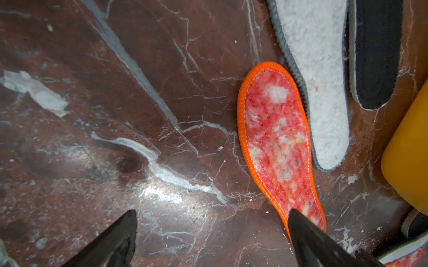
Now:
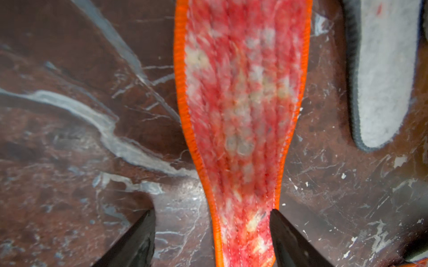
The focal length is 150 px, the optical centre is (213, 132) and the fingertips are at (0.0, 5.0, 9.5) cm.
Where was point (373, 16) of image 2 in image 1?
[315, 91]
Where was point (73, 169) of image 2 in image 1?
[128, 185]
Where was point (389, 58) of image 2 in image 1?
[329, 113]
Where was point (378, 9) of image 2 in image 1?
[317, 86]
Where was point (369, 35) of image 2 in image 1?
[314, 100]
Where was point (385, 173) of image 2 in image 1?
[342, 188]
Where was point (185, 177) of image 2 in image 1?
[198, 190]
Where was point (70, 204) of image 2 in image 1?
[122, 209]
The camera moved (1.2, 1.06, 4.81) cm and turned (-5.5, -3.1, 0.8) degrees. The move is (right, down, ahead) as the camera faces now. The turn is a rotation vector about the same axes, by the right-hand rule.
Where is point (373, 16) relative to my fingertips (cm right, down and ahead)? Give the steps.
Match in image 1: (315, 91)
Lens distortion: small
Corrected for the turn = (315, 91) rotated by (5.5, 3.1, -0.8) degrees = (330, 71)
Disparity in y = 71 - 16 = 55 px
Pixels from centre = 71 - 132 = -61 px
Depth = (focal length * move down - pixels from centre * move ahead) / disparity = (150 * 1.06 - (-61) * 4.81) / 55 = (159 - (-293.41)) / 55 = 452.41 / 55 = 8.2 cm
Right of the camera ≈ 8.8 cm
Down from the camera ≈ -6.0 cm
From the fingertips = (right, down, depth) - fingertips = (8.8, -6.0, 8.2) - (0.0, 5.0, 9.5) = (8.8, -11.0, -1.3) cm
Between the fingers? no
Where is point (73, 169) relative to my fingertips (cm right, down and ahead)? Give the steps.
Match in image 1: (128, 185)
Lens distortion: small
Corrected for the turn = (128, 185) rotated by (5.5, 3.1, -0.8) degrees = (141, 169)
Disparity in x = 141 - 73 = 68 px
Pixels from centre = 141 - 213 = -72 px
Depth = (focal length * move right - pixels from centre * move ahead) / disparity = (150 * 1.2 - (-72) * 4.81) / 68 = (180 - (-346.32)) / 68 = 526.32 / 68 = 7.7 cm
Right of the camera = (x - centre x) * depth / focal length = (73 - 213) * 7.7 / 150 = -7.2 cm
Down from the camera = (y - centre y) * depth / focal length = (169 - 132) * 7.7 / 150 = 1.9 cm
From the fingertips = (right, down, depth) - fingertips = (-7.2, 1.9, 7.7) - (0.0, 5.0, 9.5) = (-7.2, -3.1, -1.8) cm
Between the fingers? no
